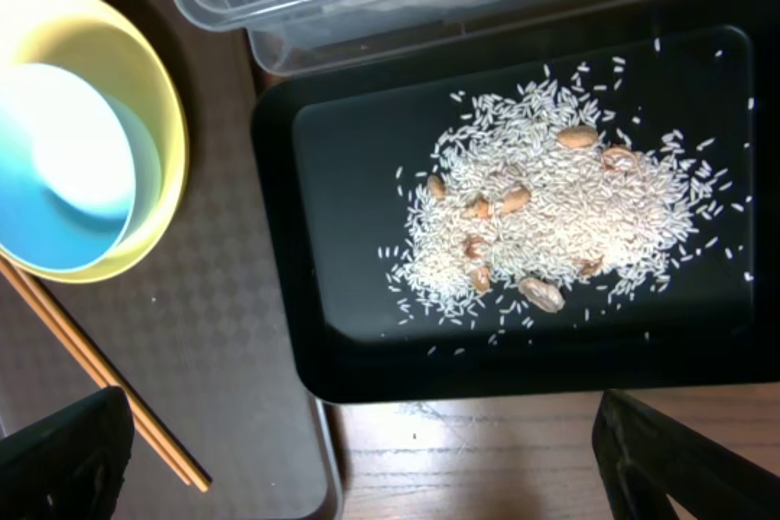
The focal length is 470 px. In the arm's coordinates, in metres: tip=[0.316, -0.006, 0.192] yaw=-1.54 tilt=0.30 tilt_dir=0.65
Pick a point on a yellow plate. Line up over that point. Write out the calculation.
Yellow plate: at (74, 35)
Going straight down, the gripper lands at: (416, 256)
Error right in the picture ≈ -0.222 m
Error up in the picture ≈ 0.136 m
Picture right, in the arm's axes = (cos(yaw), sin(yaw)) = (cos(-1.54), sin(-1.54)) = (0.031, -1.000)
Picture up, in the arm's axes = (-sin(yaw), cos(yaw)) = (1.000, 0.031)
Move = error right × picture right + error up × picture up = -0.222 × (0.031, -1.000) + 0.136 × (1.000, 0.031) = (0.129, 0.226) m
New position = tip + move = (0.316, -0.006) + (0.129, 0.226) = (0.445, 0.220) m
Distance to move = √(0.129² + 0.226²) = 0.260 m
Lined up before the move (within 0.02 m)? 0.260 ≥ 0.02, so no
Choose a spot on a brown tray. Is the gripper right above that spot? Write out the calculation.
Brown tray: at (182, 319)
Going straight down, the gripper lands at: (416, 256)
Error right in the picture ≈ -0.162 m
Error up in the picture ≈ -0.053 m
Picture right, in the arm's axes = (cos(yaw), sin(yaw)) = (cos(-1.54), sin(-1.54)) = (0.031, -1.000)
Picture up, in the arm's axes = (-sin(yaw), cos(yaw)) = (1.000, 0.031)
Move = error right × picture right + error up × picture up = -0.162 × (0.031, -1.000) + (-0.053) × (1.000, 0.031) = (-0.058, 0.160) m
New position = tip + move = (0.316, -0.006) + (-0.058, 0.160) = (0.258, 0.154) m
Distance to move = √((-0.058)² + 0.160²) = 0.170 m
Lined up (within 0.02 m)? 0.170 ≥ 0.02, so no
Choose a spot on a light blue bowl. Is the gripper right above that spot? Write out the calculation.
Light blue bowl: at (48, 175)
Going straight down, the gripper lands at: (416, 256)
Error right in the picture ≈ -0.252 m
Error up in the picture ≈ 0.047 m
Picture right, in the arm's axes = (cos(yaw), sin(yaw)) = (cos(-1.54), sin(-1.54)) = (0.031, -1.000)
Picture up, in the arm's axes = (-sin(yaw), cos(yaw)) = (1.000, 0.031)
Move = error right × picture right + error up × picture up = -0.252 × (0.031, -1.000) + 0.047 × (1.000, 0.031) = (0.039, 0.253) m
New position = tip + move = (0.316, -0.006) + (0.039, 0.253) = (0.355, 0.247) m
Distance to move = √(0.039² + 0.253²) = 0.256 m
Lined up (within 0.02 m)? 0.256 ≥ 0.02, so no
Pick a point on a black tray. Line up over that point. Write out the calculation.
Black tray: at (347, 123)
Going straight down, the gripper lands at: (416, 256)
Error right in the picture ≈ -0.044 m
Error up in the picture ≈ 0.079 m
Picture right, in the arm's axes = (cos(yaw), sin(yaw)) = (cos(-1.54), sin(-1.54)) = (0.031, -1.000)
Picture up, in the arm's axes = (-sin(yaw), cos(yaw)) = (1.000, 0.031)
Move = error right × picture right + error up × picture up = -0.044 × (0.031, -1.000) + 0.079 × (1.000, 0.031) = (0.078, 0.046) m
New position = tip + move = (0.316, -0.006) + (0.078, 0.046) = (0.394, 0.040) m
Distance to move = √(0.078² + 0.046²) = 0.091 m
Lined up before the move (within 0.02 m)? 0.091 ≥ 0.02, so no
